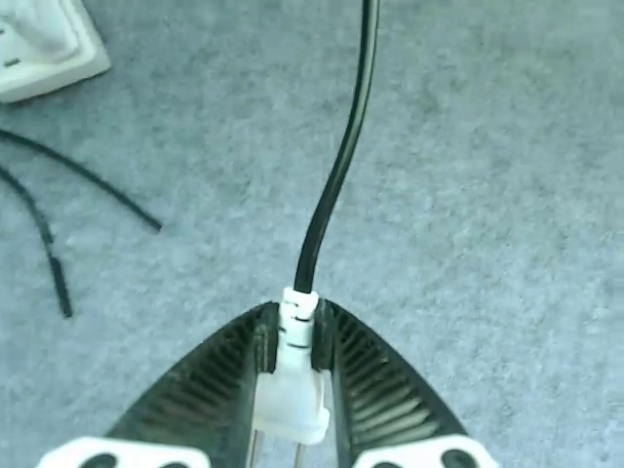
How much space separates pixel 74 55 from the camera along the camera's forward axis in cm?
17.4

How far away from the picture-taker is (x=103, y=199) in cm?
20.3

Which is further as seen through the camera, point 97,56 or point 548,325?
point 548,325

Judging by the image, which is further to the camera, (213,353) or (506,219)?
(506,219)

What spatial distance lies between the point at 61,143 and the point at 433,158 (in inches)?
6.77

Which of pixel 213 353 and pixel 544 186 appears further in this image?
pixel 544 186

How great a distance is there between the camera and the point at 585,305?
24.0 centimetres

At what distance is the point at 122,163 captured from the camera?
201mm

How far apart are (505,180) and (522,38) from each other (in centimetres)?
6.8

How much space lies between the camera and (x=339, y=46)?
0.20 metres

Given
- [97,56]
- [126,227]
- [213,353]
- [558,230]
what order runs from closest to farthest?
[213,353], [97,56], [126,227], [558,230]

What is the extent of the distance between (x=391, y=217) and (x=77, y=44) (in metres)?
0.15

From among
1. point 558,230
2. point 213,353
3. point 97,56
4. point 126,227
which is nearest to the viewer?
point 213,353

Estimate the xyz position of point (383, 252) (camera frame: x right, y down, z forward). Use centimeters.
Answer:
(3.1, 0.9, 22.2)

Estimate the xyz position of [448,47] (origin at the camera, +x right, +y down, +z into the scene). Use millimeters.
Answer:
(59, -88, 208)

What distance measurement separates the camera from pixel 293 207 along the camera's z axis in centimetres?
21.3

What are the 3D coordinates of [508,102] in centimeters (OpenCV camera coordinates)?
(9.1, -6.4, 21.6)

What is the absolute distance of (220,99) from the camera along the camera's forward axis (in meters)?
0.20

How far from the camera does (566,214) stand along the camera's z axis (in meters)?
0.23

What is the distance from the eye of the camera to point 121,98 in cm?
19.7

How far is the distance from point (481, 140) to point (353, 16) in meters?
0.09

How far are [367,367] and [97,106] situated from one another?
0.17 m

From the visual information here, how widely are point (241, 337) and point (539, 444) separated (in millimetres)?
222
